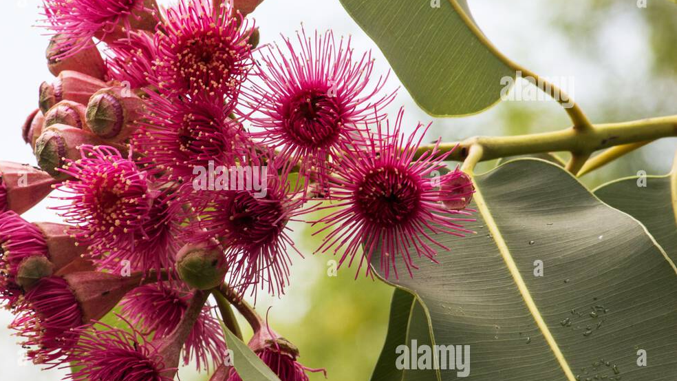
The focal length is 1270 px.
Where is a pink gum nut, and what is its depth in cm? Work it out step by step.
Pixel: (179, 333)
Edge pixels: (164, 368), (202, 291)
Span in pixels = sqrt((202 - 164)^2 + (368 - 291)^2) = 86 px
Physical span: about 2.2 cm
Distance = focal length * physical span / span in pixels = 1270 * 2.2 / 86 = 32.5 cm
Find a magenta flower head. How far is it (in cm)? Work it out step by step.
Pixel: (390, 202)
Edge pixels: (356, 275), (418, 127)
Span in pixels = sqrt((418 - 356)^2 + (275 - 127)^2) = 160 px
Physical span: about 4.0 cm
Distance = focal length * physical span / span in pixels = 1270 * 4.0 / 160 = 31.8 cm
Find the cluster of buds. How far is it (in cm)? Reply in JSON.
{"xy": [184, 191], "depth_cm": 31.0}
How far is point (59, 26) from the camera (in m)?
0.345
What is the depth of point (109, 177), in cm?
31.2
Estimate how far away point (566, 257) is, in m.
0.340
